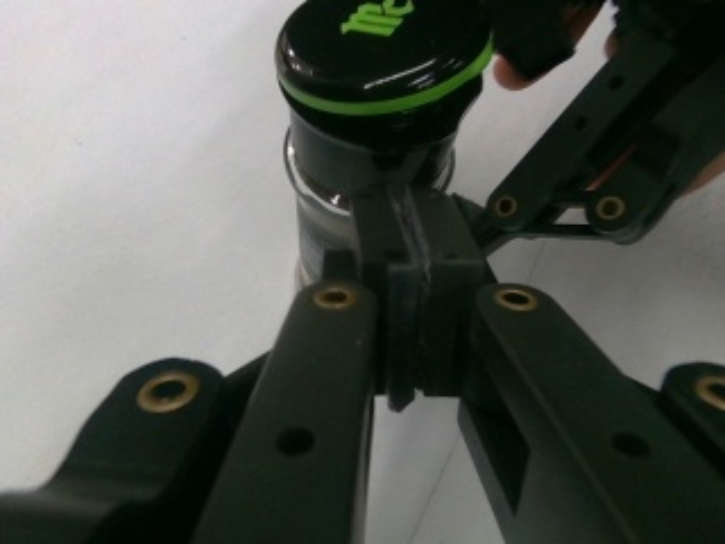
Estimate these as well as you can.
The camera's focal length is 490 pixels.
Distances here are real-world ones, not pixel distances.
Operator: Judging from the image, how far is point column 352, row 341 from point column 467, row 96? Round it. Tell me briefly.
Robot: About 0.06m apart.
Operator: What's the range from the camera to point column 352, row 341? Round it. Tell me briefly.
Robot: Close to 0.07m.
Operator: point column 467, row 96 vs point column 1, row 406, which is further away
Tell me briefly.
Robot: point column 1, row 406
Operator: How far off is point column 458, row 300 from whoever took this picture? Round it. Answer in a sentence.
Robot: I'd estimate 0.09m.
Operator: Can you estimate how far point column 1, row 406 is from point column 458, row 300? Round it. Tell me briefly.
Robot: Around 0.16m, point to point.
